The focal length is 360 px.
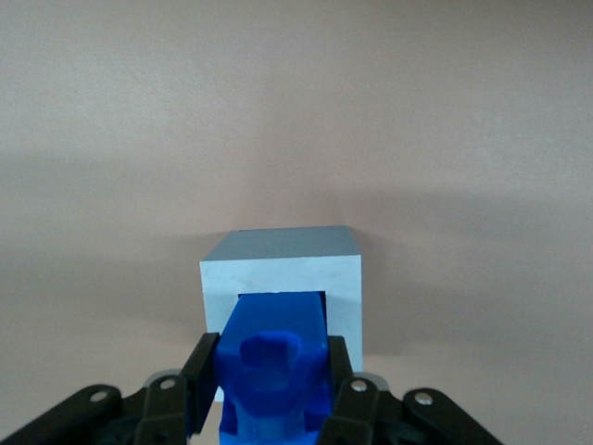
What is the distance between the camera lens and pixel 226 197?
271mm

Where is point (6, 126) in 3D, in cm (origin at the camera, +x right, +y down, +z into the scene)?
(-21.9, -7.2, 26.3)

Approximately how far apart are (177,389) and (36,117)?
0.846ft

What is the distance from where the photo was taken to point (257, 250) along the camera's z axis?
8.66 inches

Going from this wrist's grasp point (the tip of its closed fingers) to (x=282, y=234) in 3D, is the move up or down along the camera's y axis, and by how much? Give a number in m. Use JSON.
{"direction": "up", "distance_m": 0.045}

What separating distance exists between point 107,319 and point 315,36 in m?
0.27

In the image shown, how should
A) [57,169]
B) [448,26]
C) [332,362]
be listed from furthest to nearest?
[57,169] → [448,26] → [332,362]

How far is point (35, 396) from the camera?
30.8 centimetres

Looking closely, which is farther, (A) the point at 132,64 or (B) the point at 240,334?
(A) the point at 132,64

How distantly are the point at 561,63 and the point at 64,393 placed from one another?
0.47 m

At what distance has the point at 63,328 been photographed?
0.968ft

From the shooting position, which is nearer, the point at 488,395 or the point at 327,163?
the point at 327,163

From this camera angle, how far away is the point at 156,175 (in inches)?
10.57

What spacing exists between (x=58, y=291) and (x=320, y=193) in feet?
0.74

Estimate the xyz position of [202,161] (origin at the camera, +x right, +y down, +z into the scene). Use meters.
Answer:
(-0.073, -0.046, 0.266)

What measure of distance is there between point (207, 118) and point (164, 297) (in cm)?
14.5

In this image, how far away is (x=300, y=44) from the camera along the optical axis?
248mm

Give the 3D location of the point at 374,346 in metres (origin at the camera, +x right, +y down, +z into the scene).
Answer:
(0.061, 0.101, 0.292)

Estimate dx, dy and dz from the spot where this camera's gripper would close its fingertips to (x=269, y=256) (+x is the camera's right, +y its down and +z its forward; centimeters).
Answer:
(-0.9, -3.4, 5.4)

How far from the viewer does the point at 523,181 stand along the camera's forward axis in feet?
0.86

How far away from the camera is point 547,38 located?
24.4cm

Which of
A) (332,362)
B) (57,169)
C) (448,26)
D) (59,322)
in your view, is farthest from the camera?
(59,322)

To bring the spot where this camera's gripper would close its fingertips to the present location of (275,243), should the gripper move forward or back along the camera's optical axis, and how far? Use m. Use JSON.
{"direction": "forward", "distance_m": 0.081}

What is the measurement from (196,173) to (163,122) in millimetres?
44

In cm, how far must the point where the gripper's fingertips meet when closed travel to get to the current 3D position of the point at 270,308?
3.2

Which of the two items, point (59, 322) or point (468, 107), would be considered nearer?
point (468, 107)

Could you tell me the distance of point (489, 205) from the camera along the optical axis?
0.27m
